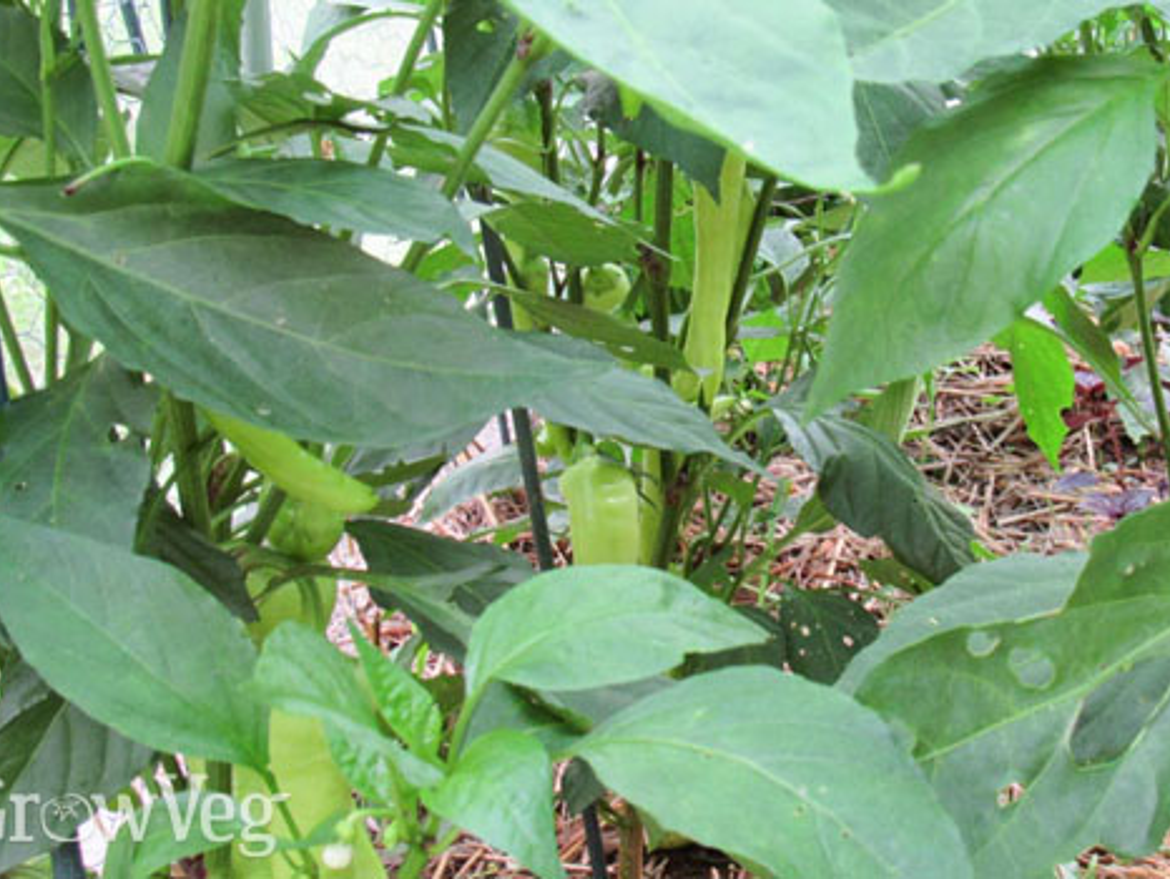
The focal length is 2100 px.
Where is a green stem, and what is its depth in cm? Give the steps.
Position in the image: (483, 131)
Endpoints: (407, 269), (533, 36)
Apparent size = √((533 − 407)² + (269 − 36)²) = 265 px
Physical size ≈ 8.5 cm
Distance = focal length × physical size / apparent size = 2100 × 8.5 / 265 = 67.4 cm
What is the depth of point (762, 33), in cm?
47.1
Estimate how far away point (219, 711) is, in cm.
61.6
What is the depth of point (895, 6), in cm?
59.0
